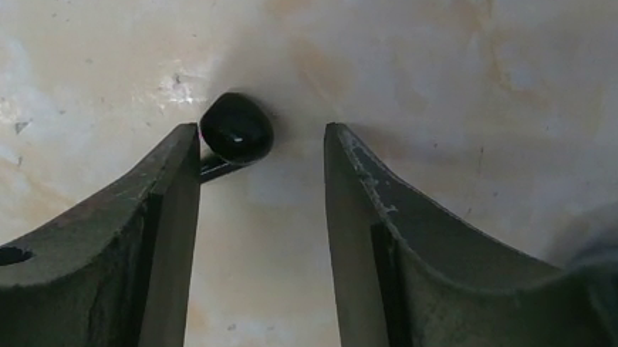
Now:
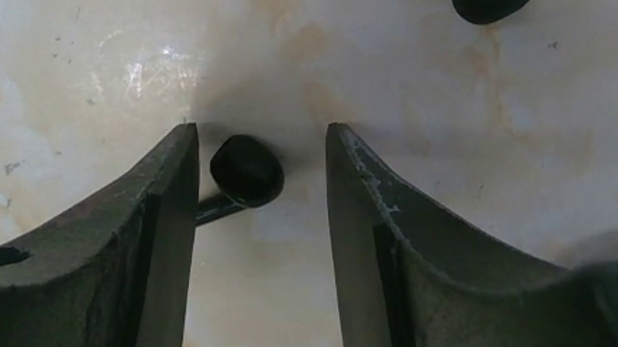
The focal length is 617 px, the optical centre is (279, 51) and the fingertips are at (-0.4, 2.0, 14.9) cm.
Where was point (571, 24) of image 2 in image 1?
out of view
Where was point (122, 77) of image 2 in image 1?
[117, 35]
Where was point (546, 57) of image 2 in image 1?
[544, 7]
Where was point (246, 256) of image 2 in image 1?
[244, 219]
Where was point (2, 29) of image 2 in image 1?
out of view
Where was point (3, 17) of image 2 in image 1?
out of view
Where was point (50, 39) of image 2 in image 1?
out of view
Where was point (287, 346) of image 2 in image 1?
[290, 316]
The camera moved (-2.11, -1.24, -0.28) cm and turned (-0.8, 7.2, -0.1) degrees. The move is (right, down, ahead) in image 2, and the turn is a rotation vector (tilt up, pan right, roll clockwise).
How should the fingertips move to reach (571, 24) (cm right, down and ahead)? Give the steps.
Same point in image 1: out of view, so can't triangulate
Depth ~ 13.7 cm
Right of the camera = (x - centre x) * depth / focal length = (571 - 279) * 13.7 / 617 = 6.5 cm
Down from the camera = (y - centre y) * depth / focal length = (24 - 51) * 13.7 / 617 = -0.6 cm
From the fingertips = (right, down, depth) - fingertips = (6.5, -0.6, 13.7) - (-0.4, 2.0, 14.9) = (6.9, -2.6, -1.2) cm
Is that point where the fingertips would close? no
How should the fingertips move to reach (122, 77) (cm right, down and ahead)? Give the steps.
Same point in image 1: (117, 35)
Lens distortion: small
Without the rotation = (117, 35) rotated by (0.8, -7.2, 0.1) degrees = (31, 25)
Shift in x = 31 - 122 = -91 px
Pixels from centre = 31 - 279 = -248 px
Depth = (focal length * move right - pixels from centre * move ahead) / shift = (617 * (-2.11) - (-248) * (-0.28)) / (-91) = (-1301.87 - 69.44) / (-91) = -1371.31 / (-91) = 15.1 cm
Right of the camera = (x - centre x) * depth / focal length = (122 - 279) * 15.1 / 617 = -3.8 cm
Down from the camera = (y - centre y) * depth / focal length = (77 - 51) * 15.1 / 617 = 0.6 cm
From the fingertips = (right, down, depth) - fingertips = (-3.8, 0.6, 15.1) - (-0.4, 2.0, 14.9) = (-3.4, -1.4, 0.2) cm
Is that point where the fingertips would close? maybe
